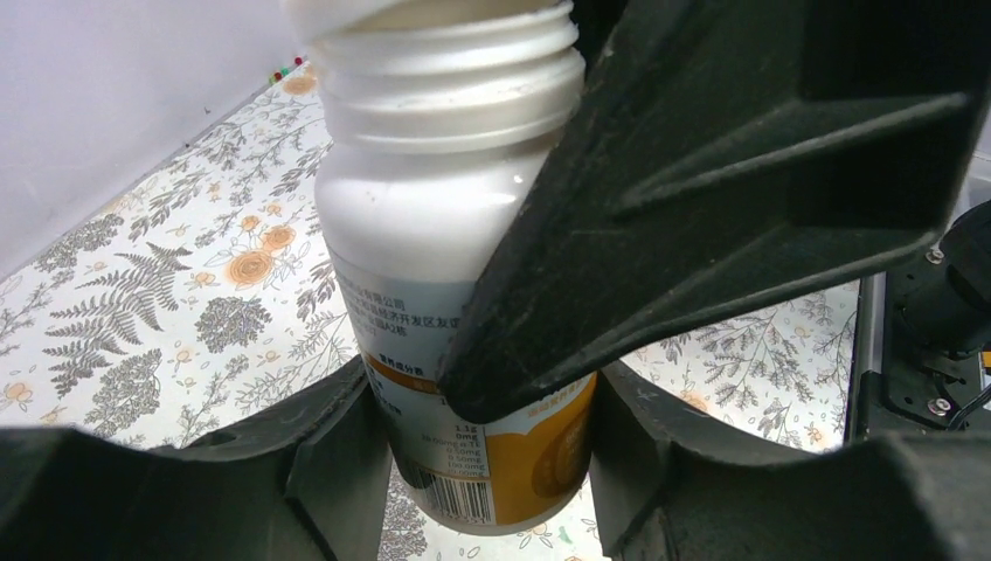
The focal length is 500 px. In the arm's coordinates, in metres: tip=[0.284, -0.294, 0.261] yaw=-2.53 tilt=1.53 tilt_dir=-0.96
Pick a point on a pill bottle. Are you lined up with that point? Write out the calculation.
Pill bottle: pixel (449, 75)
Going straight down, the gripper lands at: (486, 532)
Offset right in the image: about -0.007 m
Offset up in the image: about -0.018 m, after correcting for the viewing angle (in raw pixels, the point is above the landing spot)
Image right, in the arm's axes = (cos(yaw), sin(yaw)) = (cos(-2.53), sin(-2.53)) = (-0.819, -0.574)
Image up, in the arm's axes = (-sin(yaw), cos(yaw)) = (0.574, -0.819)
Move = offset right * image right + offset up * image up = -0.007 * (-0.819, -0.574) + (-0.018) * (0.574, -0.819) = (-0.005, 0.019) m
Goal = tip + move = (0.284, -0.294) + (-0.005, 0.019) = (0.279, -0.275) m
Length of the move = sqrt((-0.005)^2 + 0.019^2) = 0.01965 m
Lined up (within 0.02 m)? 0.01965 < 0.02, so yes
